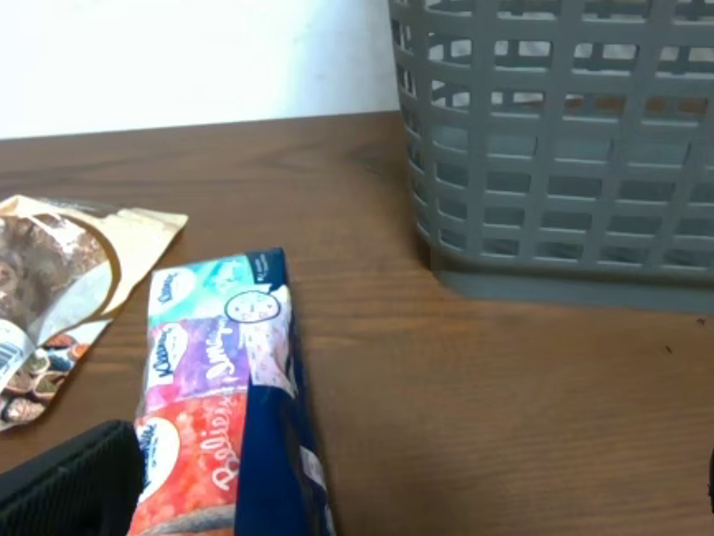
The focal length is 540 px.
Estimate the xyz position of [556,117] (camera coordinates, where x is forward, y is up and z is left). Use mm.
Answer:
(249, 72, -95)

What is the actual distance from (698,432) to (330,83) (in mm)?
480

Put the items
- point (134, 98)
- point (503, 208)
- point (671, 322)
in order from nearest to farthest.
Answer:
point (503, 208), point (671, 322), point (134, 98)

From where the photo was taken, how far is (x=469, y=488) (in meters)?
0.252

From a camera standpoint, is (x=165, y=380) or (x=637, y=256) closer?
(x=165, y=380)

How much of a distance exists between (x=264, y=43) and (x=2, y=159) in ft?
0.938

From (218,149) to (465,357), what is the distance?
35.7 centimetres

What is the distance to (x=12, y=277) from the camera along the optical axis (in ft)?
1.098

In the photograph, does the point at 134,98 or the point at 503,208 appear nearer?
the point at 503,208

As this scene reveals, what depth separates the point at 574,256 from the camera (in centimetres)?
31.1

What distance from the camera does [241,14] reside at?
0.541 meters

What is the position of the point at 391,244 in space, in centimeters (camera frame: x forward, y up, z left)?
(40.9, 1.8, -2.7)

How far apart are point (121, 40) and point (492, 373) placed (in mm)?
489

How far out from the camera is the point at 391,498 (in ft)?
0.826

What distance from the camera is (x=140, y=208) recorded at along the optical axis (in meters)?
0.468

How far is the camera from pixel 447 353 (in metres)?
0.319

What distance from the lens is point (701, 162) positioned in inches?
9.78

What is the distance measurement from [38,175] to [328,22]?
0.320 meters

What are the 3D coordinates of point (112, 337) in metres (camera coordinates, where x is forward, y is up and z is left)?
(0.348, -0.044, 0.153)

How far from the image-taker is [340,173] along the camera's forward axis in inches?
19.69

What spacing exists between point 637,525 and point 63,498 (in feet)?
0.796

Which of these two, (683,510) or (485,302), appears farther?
(485,302)

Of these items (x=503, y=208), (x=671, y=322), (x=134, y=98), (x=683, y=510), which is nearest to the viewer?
(x=683, y=510)
